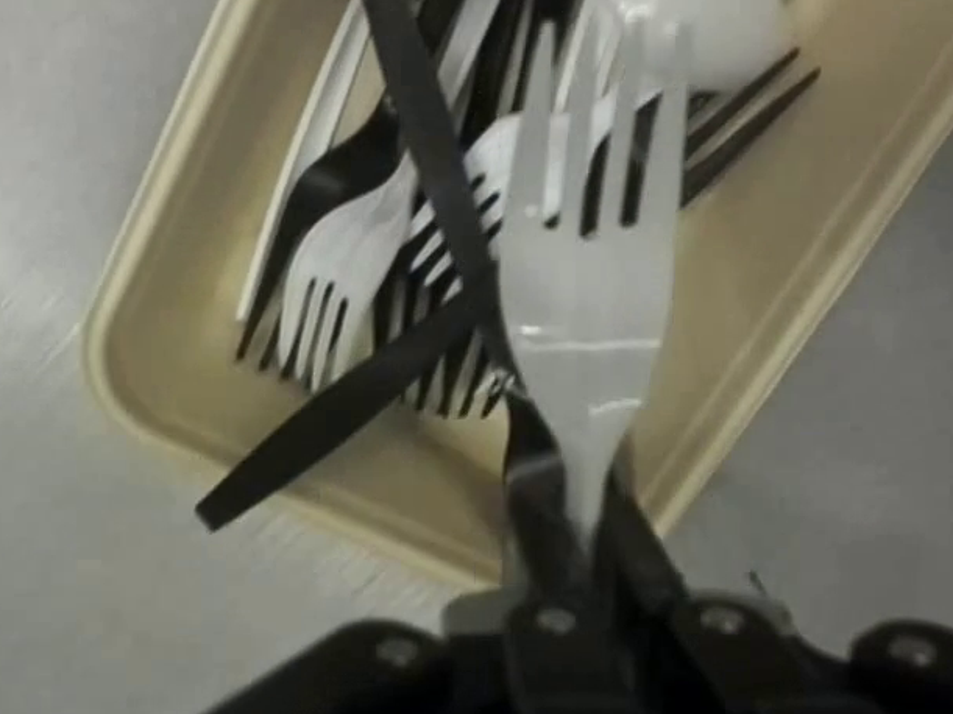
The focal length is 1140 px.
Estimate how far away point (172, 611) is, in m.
0.344
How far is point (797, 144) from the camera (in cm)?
26.7
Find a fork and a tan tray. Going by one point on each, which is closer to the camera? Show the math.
Fork: at (582, 284), depth ≈ 17.8 cm
Tan tray: at (916, 7), depth ≈ 24.9 cm
Compare the depths: 17.8 < 24.9
Answer: fork
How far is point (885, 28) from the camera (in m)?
0.255
